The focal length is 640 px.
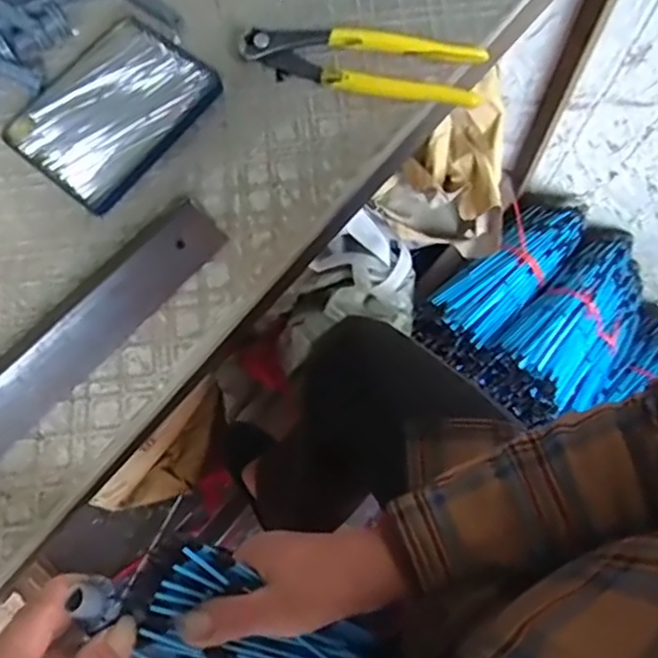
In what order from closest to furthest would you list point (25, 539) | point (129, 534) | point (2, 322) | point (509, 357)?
point (25, 539) → point (2, 322) → point (509, 357) → point (129, 534)

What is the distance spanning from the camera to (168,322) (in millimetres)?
398

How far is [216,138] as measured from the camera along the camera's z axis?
0.436m

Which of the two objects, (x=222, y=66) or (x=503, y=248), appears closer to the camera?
(x=222, y=66)

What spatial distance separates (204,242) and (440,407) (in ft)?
1.025

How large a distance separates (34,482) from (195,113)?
260 mm

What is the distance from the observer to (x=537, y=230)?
1003mm

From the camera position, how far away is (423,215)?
1.016m

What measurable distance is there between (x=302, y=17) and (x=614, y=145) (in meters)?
0.612

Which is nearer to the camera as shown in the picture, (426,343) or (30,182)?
(30,182)

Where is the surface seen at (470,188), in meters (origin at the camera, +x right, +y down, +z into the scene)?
(0.198, -0.197, 0.900)

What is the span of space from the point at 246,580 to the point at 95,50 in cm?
37.2

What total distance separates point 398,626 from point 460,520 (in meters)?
0.150

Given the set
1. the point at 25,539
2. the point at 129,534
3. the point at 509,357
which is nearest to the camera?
the point at 25,539

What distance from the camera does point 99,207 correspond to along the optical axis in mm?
425

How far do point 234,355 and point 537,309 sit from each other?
0.495 meters

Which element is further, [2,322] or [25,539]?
[2,322]

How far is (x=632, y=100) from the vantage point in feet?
2.705

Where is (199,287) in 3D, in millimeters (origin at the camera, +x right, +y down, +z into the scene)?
(-81, -26, 403)

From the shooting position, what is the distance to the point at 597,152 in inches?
37.05

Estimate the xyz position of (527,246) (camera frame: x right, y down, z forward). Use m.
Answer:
(0.308, -0.129, 0.997)

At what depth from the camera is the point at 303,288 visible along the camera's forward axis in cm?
101.3

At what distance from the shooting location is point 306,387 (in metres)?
0.678
